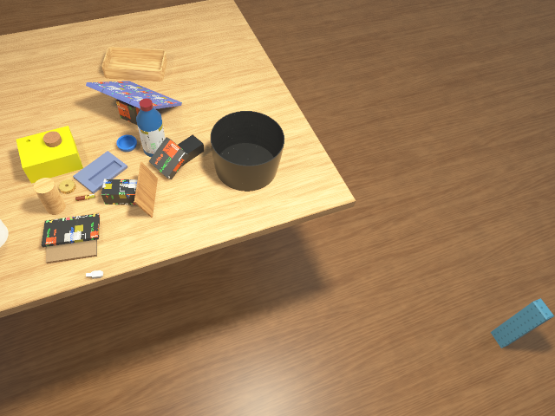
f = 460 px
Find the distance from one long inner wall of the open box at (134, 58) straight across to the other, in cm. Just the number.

9.1

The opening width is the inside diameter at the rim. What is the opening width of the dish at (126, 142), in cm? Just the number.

4.2

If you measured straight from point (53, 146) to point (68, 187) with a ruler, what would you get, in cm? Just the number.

10.6

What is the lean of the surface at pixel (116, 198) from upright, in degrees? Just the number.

1

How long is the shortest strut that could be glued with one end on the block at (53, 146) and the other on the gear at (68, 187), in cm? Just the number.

2.8

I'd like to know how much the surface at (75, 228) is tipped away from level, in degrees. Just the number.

9

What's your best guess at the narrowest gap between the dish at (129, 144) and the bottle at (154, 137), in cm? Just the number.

1.6

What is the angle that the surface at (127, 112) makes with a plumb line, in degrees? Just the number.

0

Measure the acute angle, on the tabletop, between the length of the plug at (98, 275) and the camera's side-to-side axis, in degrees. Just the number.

10

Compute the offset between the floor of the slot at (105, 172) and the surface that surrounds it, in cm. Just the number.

0.8

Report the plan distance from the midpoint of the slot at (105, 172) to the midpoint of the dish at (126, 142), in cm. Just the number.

10.5

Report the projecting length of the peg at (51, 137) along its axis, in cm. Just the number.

1.5

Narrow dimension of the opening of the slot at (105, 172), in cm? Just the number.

3.1

